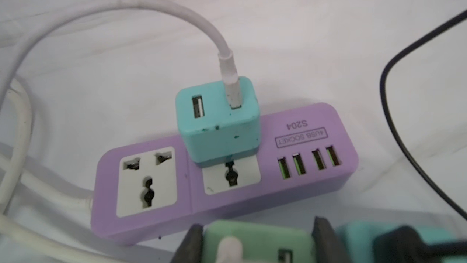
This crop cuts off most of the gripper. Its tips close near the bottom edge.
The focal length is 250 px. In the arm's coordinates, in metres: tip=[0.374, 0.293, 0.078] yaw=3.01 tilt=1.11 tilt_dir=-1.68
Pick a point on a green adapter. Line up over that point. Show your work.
Green adapter: at (263, 239)
Spot straight below the gripper: (249, 242)
Gap right in the picture ≈ 0.005 m
Gap up in the picture ≈ -0.001 m
Picture right, in the arm's axes = (cos(yaw), sin(yaw)) = (cos(3.01), sin(3.01)) = (-0.991, 0.131)
Picture up, in the arm's axes = (-sin(yaw), cos(yaw)) = (-0.131, -0.991)
Move = gap right × picture right + gap up × picture up = 0.005 × (-0.991, 0.131) + (-0.001) × (-0.131, -0.991) = (-0.005, 0.002) m
New position = tip + move = (0.374, 0.293) + (-0.005, 0.002) = (0.369, 0.295) m
Length of the move = √((-0.005)² + 0.002²) = 0.005 m
Already lined up (within 0.02 m)? 0.005 < 0.02, so yes
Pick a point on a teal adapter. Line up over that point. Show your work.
Teal adapter: at (218, 118)
Spot straight below the gripper: (249, 242)
Gap right in the picture ≈ -0.014 m
Gap up in the picture ≈ 0.048 m
Picture right, in the arm's axes = (cos(yaw), sin(yaw)) = (cos(3.01), sin(3.01)) = (-0.991, 0.131)
Picture up, in the arm's axes = (-sin(yaw), cos(yaw)) = (-0.131, -0.991)
Move = gap right × picture right + gap up × picture up = -0.014 × (-0.991, 0.131) + 0.048 × (-0.131, -0.991) = (0.008, -0.049) m
New position = tip + move = (0.374, 0.293) + (0.008, -0.049) = (0.382, 0.244) m
Length of the move = √(0.008² + (-0.049)²) = 0.050 m
Already lined up (within 0.02 m)? 0.050 ≥ 0.02, so no
